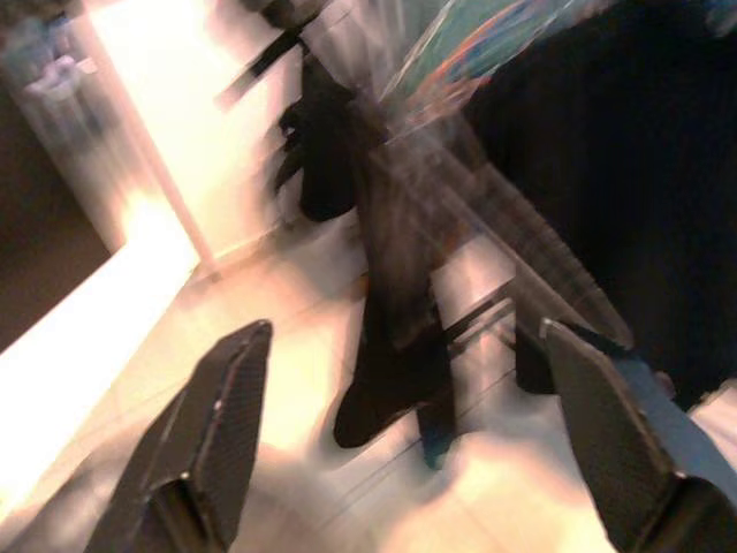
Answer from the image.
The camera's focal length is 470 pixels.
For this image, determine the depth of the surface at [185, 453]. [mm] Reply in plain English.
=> It's roughly 71 mm from the lens.
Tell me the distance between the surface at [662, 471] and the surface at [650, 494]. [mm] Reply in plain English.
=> It's about 6 mm.
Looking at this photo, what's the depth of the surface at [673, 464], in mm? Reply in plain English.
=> Roughly 66 mm.
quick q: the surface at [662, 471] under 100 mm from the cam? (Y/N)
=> Y.
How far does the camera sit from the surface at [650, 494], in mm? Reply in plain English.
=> Around 70 mm.
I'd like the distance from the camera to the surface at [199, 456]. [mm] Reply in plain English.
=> Roughly 71 mm from the viewpoint.
